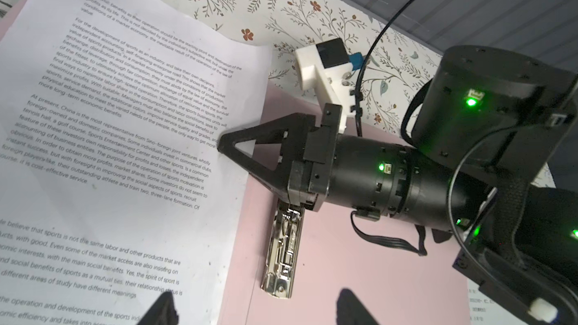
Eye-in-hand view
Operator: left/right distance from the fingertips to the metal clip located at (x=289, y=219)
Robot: Right: 3.4 centimeters.
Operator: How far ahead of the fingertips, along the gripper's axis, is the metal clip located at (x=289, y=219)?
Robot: About 14.3 centimeters.
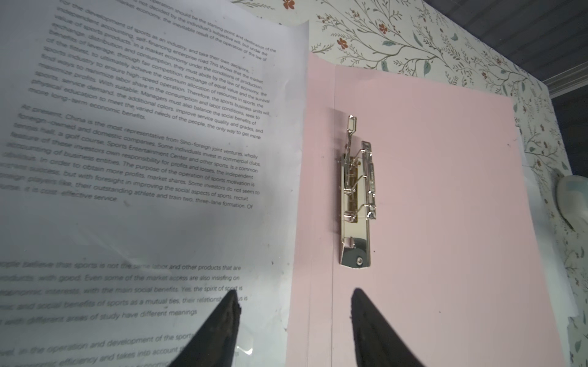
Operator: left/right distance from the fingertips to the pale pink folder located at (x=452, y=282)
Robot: Right: 17.3 centimeters.
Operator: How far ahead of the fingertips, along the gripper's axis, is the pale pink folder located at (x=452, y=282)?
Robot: About 9.2 centimeters.
